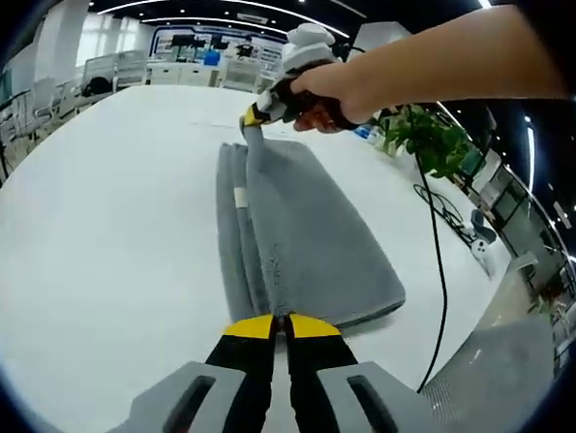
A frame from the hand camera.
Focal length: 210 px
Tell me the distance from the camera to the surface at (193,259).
18.0 cm.
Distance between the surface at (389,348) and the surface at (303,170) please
27.7 cm.
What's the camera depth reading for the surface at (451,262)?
34.3 cm.
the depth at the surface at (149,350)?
10.4 cm.
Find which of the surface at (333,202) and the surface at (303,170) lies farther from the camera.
The surface at (303,170).
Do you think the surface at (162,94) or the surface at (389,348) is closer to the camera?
The surface at (389,348).
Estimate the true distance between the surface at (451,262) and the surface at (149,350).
52.8 cm.
